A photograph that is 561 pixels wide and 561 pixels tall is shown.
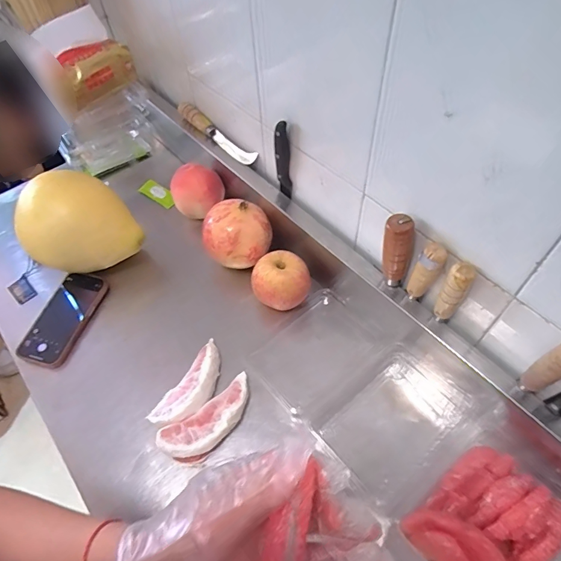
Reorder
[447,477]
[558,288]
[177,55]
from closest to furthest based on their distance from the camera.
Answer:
[558,288]
[447,477]
[177,55]

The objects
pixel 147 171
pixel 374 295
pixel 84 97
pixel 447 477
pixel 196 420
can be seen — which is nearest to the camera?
pixel 447 477

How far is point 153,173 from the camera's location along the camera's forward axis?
0.844 m

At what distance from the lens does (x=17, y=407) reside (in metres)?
1.344

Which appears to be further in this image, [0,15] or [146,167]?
[0,15]

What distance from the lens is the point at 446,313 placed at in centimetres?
46.0

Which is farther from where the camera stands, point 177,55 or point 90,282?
point 177,55

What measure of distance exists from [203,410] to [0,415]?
1.160 meters

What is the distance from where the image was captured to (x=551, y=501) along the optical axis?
42.6 centimetres

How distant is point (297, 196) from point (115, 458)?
0.427 m

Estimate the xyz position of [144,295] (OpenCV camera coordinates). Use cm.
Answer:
(-22.2, 2.4, 65.2)

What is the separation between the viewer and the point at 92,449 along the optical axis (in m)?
0.508

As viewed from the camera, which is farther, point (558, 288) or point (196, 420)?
point (196, 420)

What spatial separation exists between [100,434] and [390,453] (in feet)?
1.200

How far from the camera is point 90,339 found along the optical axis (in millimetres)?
603

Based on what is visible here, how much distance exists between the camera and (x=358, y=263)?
0.530m

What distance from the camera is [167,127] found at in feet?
2.705

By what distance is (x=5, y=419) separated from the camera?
130.9 centimetres

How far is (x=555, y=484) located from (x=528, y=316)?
0.683 feet

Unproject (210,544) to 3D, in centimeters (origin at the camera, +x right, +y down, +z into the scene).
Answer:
(-3.9, 14.9, 22.6)

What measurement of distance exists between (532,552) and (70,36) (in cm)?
97.8

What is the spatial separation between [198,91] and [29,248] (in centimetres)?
38.0

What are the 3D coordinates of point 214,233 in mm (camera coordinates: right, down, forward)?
(-96, -69, 582)
